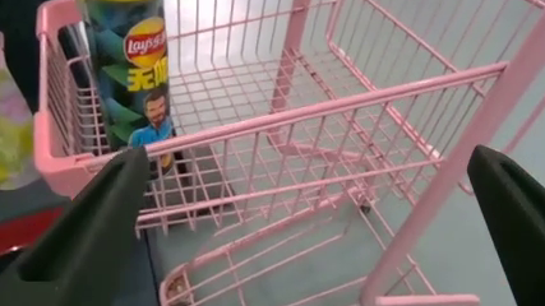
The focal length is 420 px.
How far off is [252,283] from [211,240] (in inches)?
6.11

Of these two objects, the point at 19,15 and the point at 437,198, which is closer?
the point at 437,198

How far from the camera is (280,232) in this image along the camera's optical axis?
3.578ft

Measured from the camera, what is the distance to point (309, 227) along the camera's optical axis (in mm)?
1097

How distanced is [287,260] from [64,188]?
789 mm

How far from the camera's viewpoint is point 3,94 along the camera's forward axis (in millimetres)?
515

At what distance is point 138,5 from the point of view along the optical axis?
1.068 ft

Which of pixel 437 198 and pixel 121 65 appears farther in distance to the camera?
pixel 437 198

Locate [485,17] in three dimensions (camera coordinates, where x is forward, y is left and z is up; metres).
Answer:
(1.974, -0.992, 0.630)

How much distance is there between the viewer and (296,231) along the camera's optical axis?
1.090 meters

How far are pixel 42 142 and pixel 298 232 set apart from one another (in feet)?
2.738

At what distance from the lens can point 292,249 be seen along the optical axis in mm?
1063

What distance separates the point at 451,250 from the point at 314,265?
37.6 cm

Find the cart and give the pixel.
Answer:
(301, 137)

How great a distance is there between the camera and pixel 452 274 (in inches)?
41.42

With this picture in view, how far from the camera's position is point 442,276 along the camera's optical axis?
105.0cm

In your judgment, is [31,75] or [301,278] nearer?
[31,75]

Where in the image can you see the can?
(126,54)

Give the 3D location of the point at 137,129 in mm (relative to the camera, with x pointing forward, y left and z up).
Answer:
(399, 127, 22)
